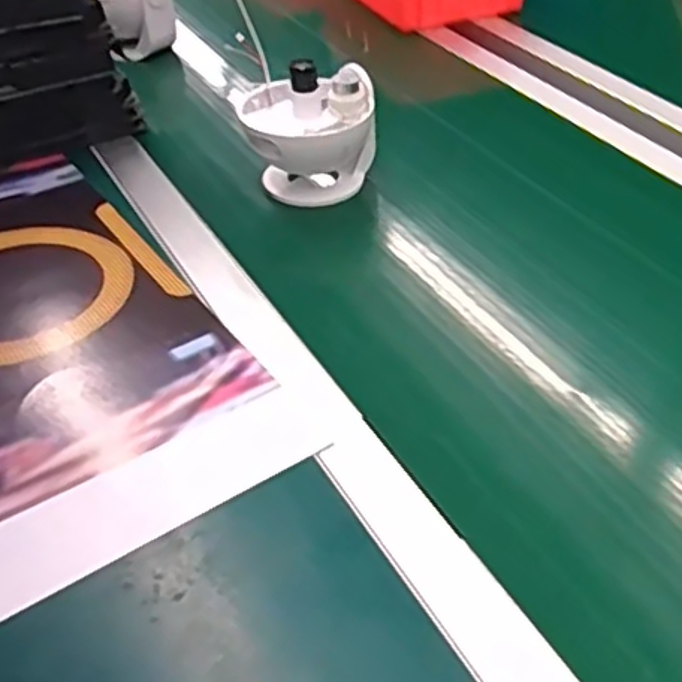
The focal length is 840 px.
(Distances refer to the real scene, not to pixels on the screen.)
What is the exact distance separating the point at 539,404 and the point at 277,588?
0.211 metres

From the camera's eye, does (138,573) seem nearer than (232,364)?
Yes

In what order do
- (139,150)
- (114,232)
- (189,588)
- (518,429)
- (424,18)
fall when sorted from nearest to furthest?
(189,588), (518,429), (114,232), (139,150), (424,18)

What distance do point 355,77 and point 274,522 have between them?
1.395ft

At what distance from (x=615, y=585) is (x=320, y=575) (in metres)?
0.161

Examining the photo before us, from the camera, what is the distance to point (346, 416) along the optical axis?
55.8 centimetres

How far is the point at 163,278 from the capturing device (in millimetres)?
689

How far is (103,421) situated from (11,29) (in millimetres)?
414

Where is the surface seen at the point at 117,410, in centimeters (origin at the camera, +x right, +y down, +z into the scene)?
(-14.6, 4.6, 57.9)

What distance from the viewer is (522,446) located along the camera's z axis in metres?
0.521

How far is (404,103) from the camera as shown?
3.973 ft

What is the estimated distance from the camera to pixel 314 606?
449 millimetres

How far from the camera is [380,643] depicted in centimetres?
42.9

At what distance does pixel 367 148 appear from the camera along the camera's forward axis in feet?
2.585

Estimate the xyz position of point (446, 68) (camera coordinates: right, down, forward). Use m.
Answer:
(0.148, -0.379, 1.161)

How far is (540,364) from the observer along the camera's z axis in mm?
588

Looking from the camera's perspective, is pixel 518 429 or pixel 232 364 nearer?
pixel 518 429

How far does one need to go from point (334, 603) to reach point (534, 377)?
0.722 ft

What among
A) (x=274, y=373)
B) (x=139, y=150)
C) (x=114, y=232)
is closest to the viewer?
(x=274, y=373)

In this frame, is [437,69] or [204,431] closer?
[204,431]

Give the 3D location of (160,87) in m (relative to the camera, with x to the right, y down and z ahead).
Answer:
(-0.225, -0.322, 1.105)

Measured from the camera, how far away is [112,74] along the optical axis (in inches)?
33.08

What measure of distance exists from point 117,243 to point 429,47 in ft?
1.957
